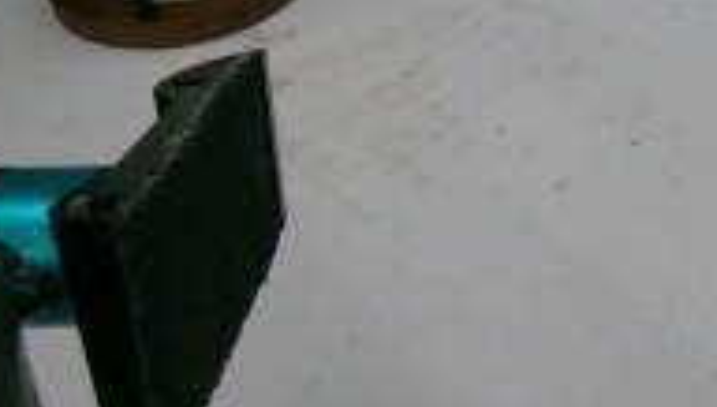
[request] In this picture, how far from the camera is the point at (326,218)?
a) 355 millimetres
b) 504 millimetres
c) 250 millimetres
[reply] c
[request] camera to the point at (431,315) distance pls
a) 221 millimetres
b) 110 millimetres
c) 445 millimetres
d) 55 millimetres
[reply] a
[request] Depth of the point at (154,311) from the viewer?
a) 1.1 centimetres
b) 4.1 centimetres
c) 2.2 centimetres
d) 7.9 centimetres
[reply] d
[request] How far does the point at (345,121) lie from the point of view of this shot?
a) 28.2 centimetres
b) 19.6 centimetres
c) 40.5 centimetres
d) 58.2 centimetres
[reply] a
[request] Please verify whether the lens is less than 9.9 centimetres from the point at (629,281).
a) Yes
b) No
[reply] b
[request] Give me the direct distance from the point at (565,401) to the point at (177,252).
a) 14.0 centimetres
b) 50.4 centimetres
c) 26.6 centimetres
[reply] a
